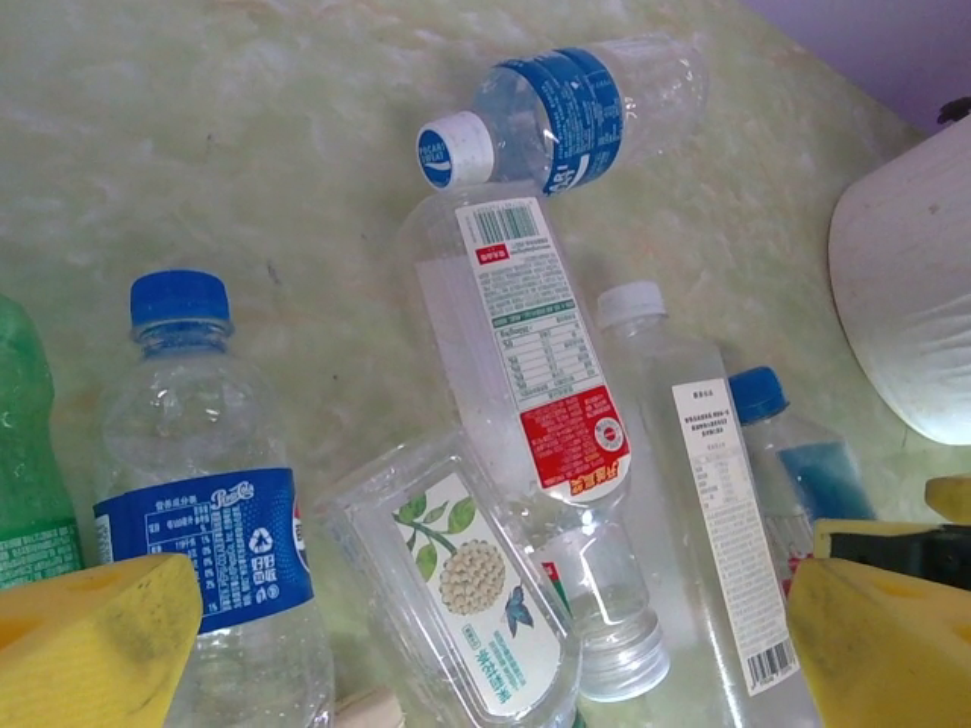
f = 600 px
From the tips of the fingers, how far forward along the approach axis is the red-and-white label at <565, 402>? 4.8 inches from the fingertips.
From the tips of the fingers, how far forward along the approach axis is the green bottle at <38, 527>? 1.7 inches from the fingertips.
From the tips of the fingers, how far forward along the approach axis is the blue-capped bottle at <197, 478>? 2.3 inches from the fingertips.
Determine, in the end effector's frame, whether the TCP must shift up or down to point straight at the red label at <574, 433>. In the gripper's frame, the vertical direction toward the red label at <574, 433> is down.
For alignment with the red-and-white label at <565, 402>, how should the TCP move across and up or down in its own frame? The gripper should go 1.0 inches right and 2.0 inches down.
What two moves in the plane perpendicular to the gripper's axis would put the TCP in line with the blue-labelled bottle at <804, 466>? It's 6.8 inches right and 5.4 inches down.
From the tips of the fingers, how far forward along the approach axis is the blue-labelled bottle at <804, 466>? 7.6 inches from the fingertips.
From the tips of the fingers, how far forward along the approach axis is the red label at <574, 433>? 4.5 inches from the fingertips.
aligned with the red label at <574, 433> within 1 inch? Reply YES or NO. NO.
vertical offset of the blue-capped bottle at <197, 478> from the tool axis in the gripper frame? For the arm to point straight at the blue-capped bottle at <197, 478>, its up/down shift in the gripper's frame is 1.4 inches down.
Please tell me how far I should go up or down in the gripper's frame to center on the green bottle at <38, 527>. For the arm to point straight at the green bottle at <38, 527>, its up/down shift in the tool frame is 1.6 inches down.
